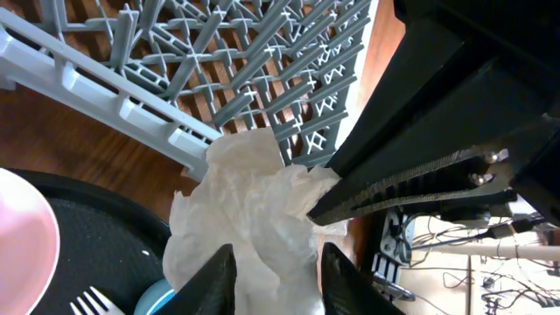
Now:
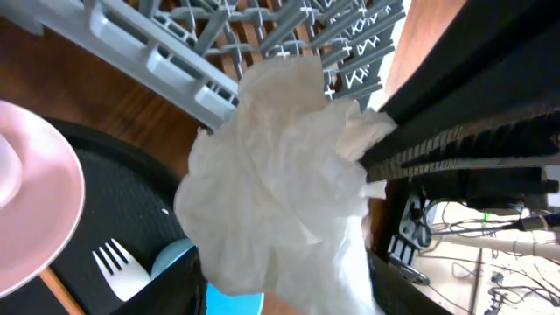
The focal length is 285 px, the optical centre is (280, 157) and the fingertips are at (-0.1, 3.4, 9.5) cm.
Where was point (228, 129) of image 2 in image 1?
[202, 189]
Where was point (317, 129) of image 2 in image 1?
[270, 193]
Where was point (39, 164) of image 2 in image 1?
[12, 217]
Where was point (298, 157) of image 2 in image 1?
[259, 216]
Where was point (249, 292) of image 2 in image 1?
out of view
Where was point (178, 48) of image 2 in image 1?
[148, 98]
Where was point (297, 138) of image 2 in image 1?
[256, 199]
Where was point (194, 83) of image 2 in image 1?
[167, 126]
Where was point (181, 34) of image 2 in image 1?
[153, 78]
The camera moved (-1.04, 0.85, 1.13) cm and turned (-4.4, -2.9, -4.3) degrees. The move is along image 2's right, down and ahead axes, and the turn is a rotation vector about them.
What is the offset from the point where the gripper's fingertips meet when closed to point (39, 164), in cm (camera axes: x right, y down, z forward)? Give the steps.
Match in image 1: (12, 217)
Lens distortion: small, but the point shifts too little to triangulate reliably
Estimated depth ≈ 19.9 cm
Right of the camera ≈ -17.1 cm
Down from the camera ≈ 0.4 cm
From the fingertips = (right, down, depth) - fingertips = (-17.1, 0.4, 19.9) - (-0.1, 3.4, 9.5) = (-17.0, -3.0, 10.4) cm
If I closed now, would that point be between the fingertips? no
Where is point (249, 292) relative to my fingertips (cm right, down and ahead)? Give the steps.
Match in image 1: out of view, so can't triangulate
Estimated depth ≈ 7.5 cm
Right of the camera = (x - centre x) × depth / focal length = (249 - 280) × 7.5 / 285 = -0.8 cm
Down from the camera = (y - centre y) × depth / focal length = (292 - 157) × 7.5 / 285 = 3.6 cm
From the fingertips = (right, down, depth) - fingertips = (-0.8, 3.6, 7.5) - (-0.1, 3.4, 9.5) = (-0.7, 0.2, -2.0) cm
If I closed now, would that point be between the fingertips? yes
